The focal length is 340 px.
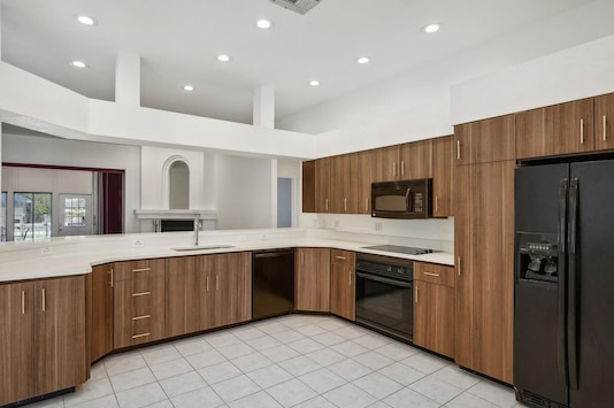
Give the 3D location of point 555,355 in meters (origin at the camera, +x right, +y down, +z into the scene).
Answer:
(1.64, 1.00, 2.29)

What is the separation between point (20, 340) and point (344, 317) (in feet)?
10.1

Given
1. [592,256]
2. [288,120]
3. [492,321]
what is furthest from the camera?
[288,120]

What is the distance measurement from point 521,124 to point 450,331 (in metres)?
1.79

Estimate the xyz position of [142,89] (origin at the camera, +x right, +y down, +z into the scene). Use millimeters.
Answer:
(-2294, -1598, 4739)

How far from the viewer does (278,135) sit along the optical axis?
466cm

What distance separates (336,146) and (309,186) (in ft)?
2.65

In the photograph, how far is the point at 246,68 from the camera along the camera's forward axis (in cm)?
398

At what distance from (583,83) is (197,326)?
151 inches

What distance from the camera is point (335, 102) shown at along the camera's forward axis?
5199 millimetres

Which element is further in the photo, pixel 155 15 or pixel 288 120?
pixel 288 120

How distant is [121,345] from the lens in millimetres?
3182

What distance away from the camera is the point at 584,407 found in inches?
85.2

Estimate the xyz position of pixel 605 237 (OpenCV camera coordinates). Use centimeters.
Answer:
(179, 20, 209)

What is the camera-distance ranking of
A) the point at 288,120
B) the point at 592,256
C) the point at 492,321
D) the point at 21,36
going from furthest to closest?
the point at 288,120, the point at 21,36, the point at 492,321, the point at 592,256

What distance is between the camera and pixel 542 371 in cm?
235

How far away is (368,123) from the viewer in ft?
13.8

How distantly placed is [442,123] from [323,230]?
244 cm

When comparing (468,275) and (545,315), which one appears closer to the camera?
(545,315)

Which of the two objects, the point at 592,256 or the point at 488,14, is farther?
the point at 488,14

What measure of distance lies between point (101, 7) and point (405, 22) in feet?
8.21

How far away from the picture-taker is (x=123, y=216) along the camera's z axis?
703 cm

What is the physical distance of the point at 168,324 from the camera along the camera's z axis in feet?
11.3
